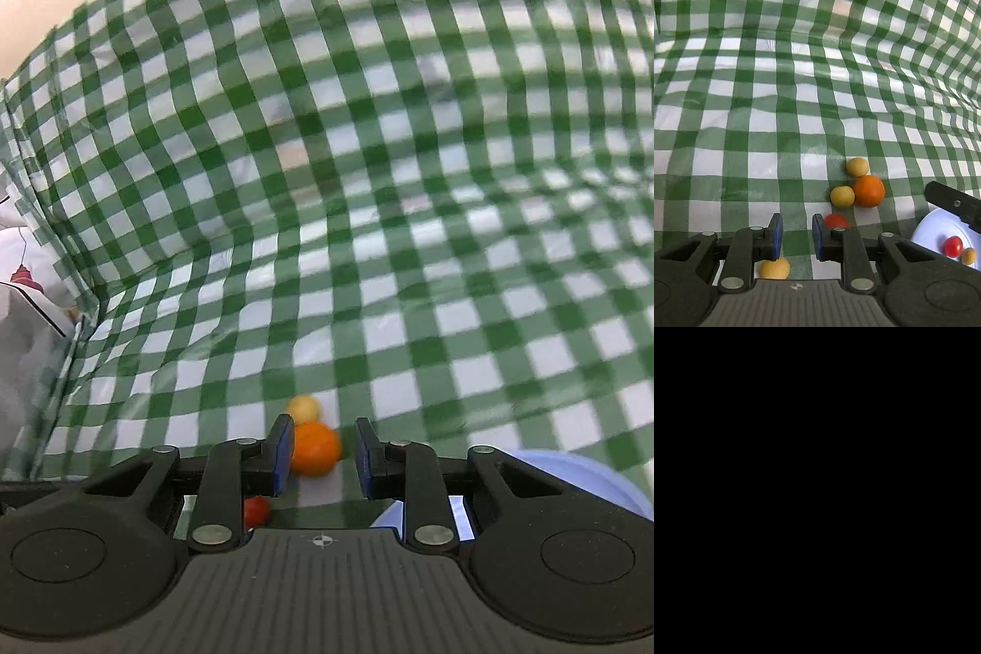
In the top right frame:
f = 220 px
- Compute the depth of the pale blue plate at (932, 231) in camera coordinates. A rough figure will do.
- The pale blue plate at (932, 231) sits about 27 cm away.
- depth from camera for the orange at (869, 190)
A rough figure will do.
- Around 25 cm.
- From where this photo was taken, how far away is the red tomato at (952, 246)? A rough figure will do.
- The red tomato at (952, 246) sits about 25 cm away.
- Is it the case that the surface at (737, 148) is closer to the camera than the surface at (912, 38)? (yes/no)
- Yes
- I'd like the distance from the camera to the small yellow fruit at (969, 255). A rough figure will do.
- 25 cm.
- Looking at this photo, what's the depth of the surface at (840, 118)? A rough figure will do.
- The camera is 31 cm from the surface at (840, 118).
